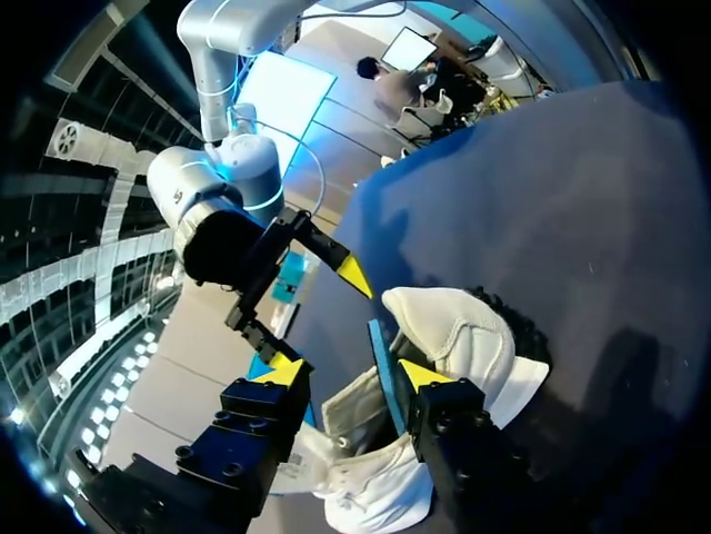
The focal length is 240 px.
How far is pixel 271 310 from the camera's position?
2.37 metres

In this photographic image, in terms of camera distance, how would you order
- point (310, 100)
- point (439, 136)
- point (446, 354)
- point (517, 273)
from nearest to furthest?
1. point (446, 354)
2. point (517, 273)
3. point (310, 100)
4. point (439, 136)

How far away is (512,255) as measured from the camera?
0.19 metres

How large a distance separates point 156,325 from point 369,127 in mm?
5929

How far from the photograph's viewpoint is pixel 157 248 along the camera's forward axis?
431.7 centimetres

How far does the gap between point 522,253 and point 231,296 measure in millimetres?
2783

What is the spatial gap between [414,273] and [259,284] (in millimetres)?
215

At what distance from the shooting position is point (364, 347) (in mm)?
372

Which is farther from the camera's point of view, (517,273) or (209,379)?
(209,379)

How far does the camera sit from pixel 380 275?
43.2 cm

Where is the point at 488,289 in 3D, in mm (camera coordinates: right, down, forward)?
(130, 17, 201)

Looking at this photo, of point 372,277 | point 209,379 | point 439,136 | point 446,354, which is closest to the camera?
point 446,354

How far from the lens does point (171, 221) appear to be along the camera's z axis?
0.680 ft

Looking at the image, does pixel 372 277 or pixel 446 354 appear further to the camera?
pixel 372 277

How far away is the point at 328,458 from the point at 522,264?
0.769 ft

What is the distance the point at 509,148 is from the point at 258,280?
338mm

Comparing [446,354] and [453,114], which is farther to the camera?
[453,114]

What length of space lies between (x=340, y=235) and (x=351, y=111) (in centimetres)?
150.8

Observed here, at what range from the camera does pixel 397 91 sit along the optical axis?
1.43m

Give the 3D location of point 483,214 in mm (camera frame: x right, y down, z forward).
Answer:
(153, -69, 241)

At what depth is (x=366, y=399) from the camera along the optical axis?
0.16 m

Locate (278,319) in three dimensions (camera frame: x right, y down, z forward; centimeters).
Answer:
(-63.4, 39.8, 188.3)

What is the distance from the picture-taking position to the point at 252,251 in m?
0.20
